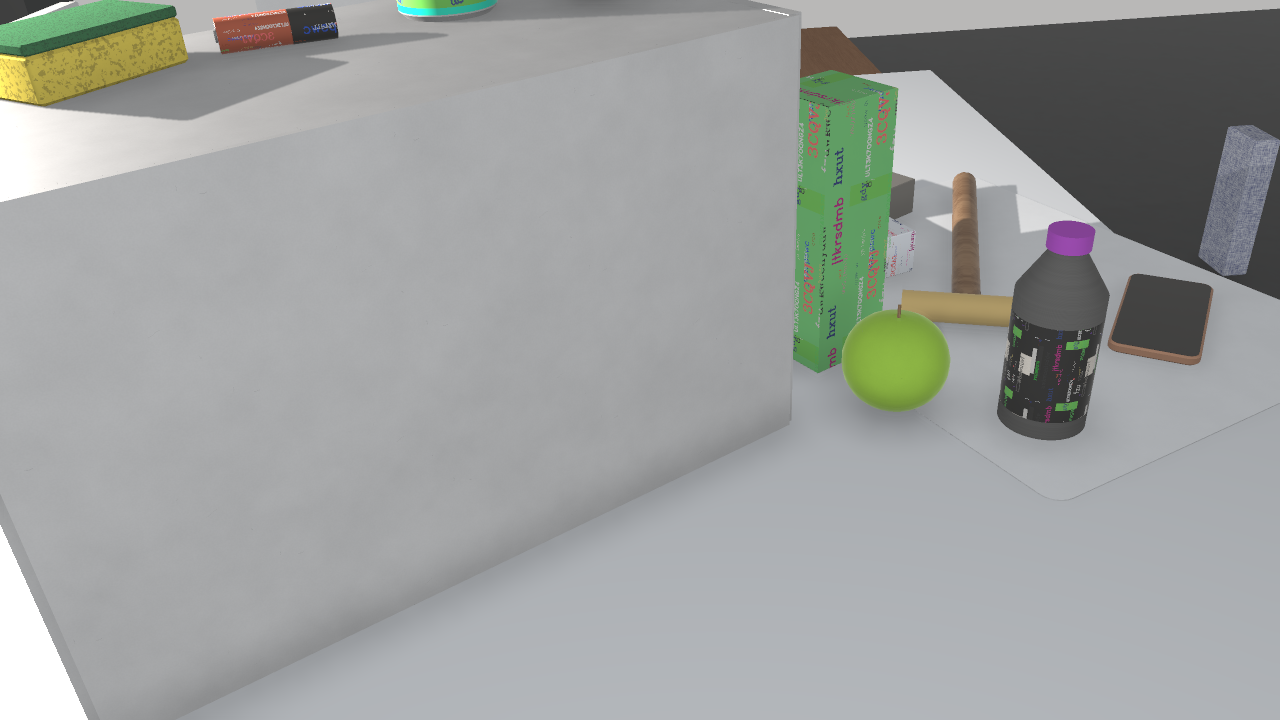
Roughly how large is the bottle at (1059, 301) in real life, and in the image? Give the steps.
Real span ≈ 15.9 cm
Endpoints: (1035, 438), (1074, 221)
Span in pixels = √((1074 - 1035)² + (438 - 221)²) = 220 px
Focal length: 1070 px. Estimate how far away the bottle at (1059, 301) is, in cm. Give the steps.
Depth = focal length × real span / span in pixels = 1070 × 15.9 / 220 = 77.3 cm
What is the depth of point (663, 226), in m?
0.659
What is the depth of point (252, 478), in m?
0.560
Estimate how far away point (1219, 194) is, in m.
2.901
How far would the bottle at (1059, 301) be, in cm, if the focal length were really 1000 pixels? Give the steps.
Depth = focal length × real span / span in pixels = 1000 × 15.9 / 220 = 72.3 cm
